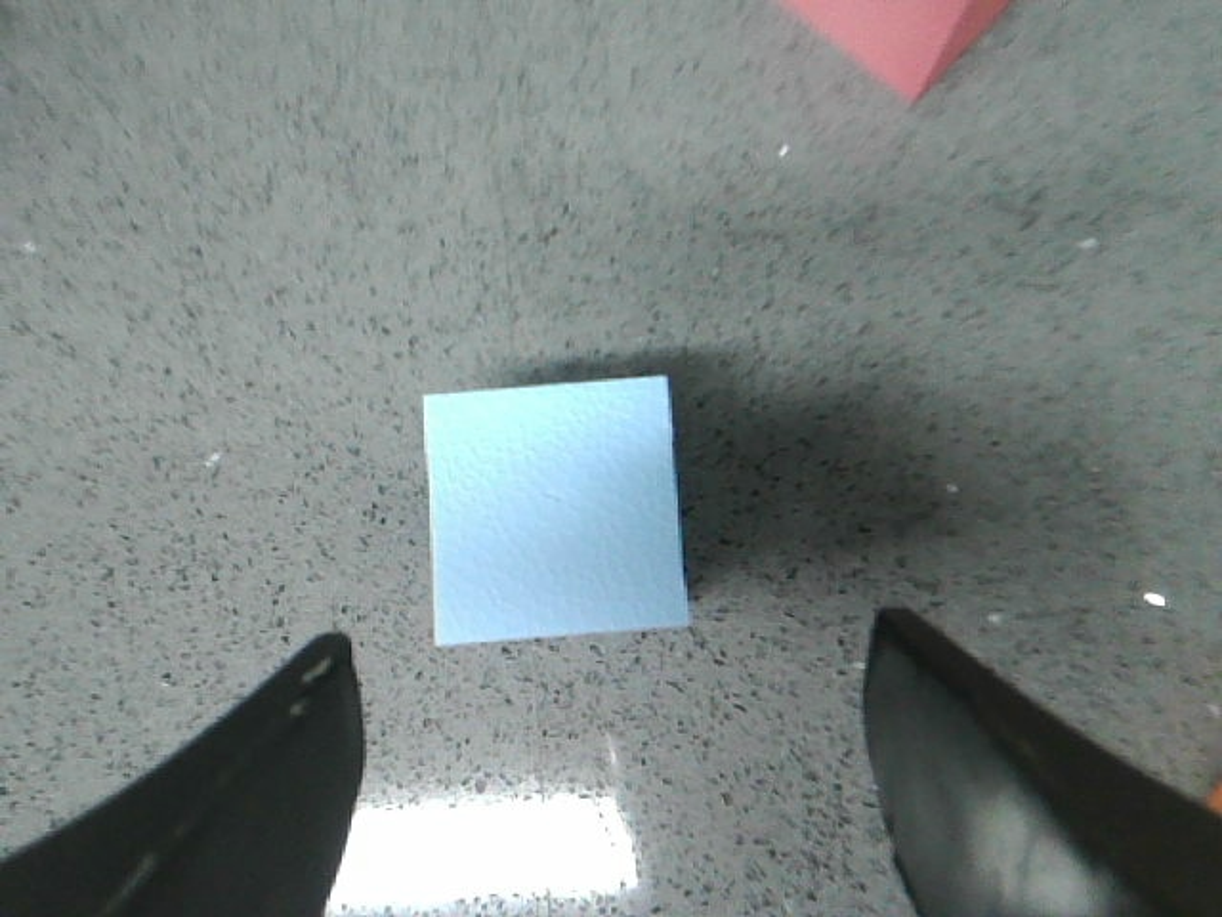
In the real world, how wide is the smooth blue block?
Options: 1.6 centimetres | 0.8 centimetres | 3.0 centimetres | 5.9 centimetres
5.9 centimetres

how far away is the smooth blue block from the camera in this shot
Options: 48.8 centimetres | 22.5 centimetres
22.5 centimetres

